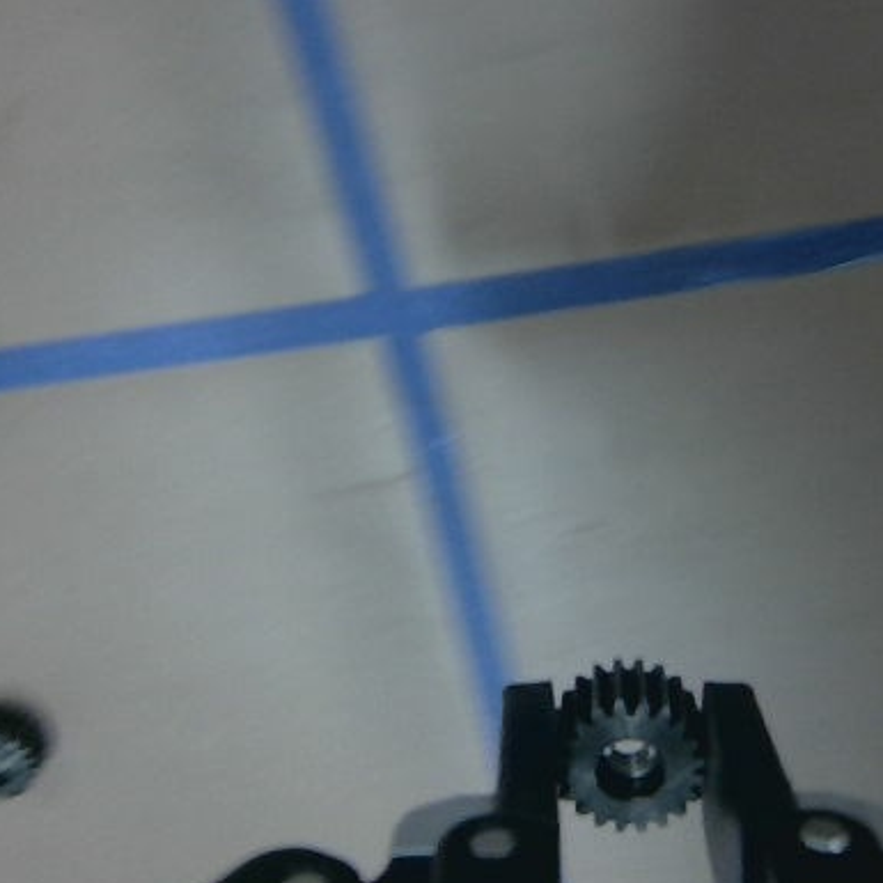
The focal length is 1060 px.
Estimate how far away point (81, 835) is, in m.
0.283
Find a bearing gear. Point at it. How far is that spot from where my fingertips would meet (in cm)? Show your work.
Where the fingertips would meet: pixel (627, 750), depth: about 16.0 cm
Bearing gear: pixel (627, 719), depth: about 14.3 cm
Ahead = object depth - fingertip depth = 14.3 - 16.0 = -1.7 cm
Right of the fingertips: about -0.1 cm
Down from the fingertips: about -1.0 cm
Distance = sqrt(ahead^2 + right^2 + down^2) = sqrt((-1.7)^2 + (-0.1)^2 + (-1.0)^2) = 2.0 cm
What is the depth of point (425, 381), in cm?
23.7
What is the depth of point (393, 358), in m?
0.235
